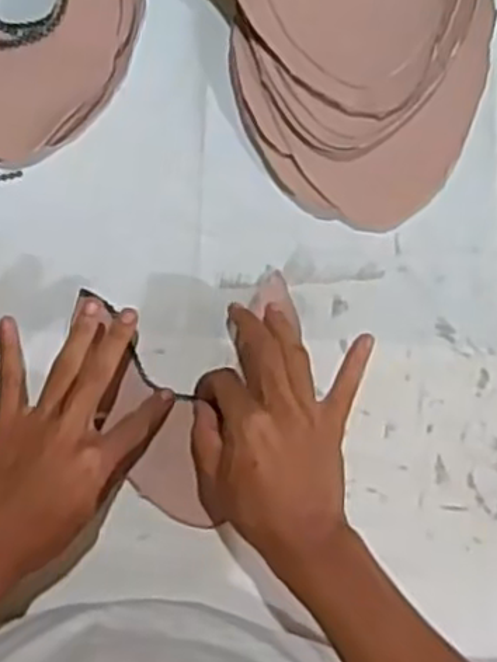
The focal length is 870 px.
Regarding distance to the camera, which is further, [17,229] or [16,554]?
[17,229]

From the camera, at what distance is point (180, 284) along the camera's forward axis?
2.077 ft

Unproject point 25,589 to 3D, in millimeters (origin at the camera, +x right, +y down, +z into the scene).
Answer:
(-148, 169, 582)

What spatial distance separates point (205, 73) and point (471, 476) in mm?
349

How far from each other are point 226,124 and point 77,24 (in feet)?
0.43

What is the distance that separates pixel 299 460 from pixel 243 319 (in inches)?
4.17

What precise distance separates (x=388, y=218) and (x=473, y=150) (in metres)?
0.09

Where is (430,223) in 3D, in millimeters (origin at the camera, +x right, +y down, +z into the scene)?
(133, -81, 656)

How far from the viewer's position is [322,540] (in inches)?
21.16

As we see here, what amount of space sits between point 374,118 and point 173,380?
234 millimetres

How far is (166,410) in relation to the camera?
614mm

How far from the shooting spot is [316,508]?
547 millimetres

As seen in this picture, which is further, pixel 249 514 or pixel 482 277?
pixel 482 277

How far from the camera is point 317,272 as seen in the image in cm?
64.4

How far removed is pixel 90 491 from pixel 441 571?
26.1cm

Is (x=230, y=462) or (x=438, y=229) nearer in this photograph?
(x=230, y=462)

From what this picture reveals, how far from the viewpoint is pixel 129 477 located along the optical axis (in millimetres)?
620

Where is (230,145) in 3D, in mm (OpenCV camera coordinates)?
(-13, -139, 636)

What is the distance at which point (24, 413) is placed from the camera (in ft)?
1.81

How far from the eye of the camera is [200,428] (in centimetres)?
59.6

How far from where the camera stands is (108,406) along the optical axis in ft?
2.02
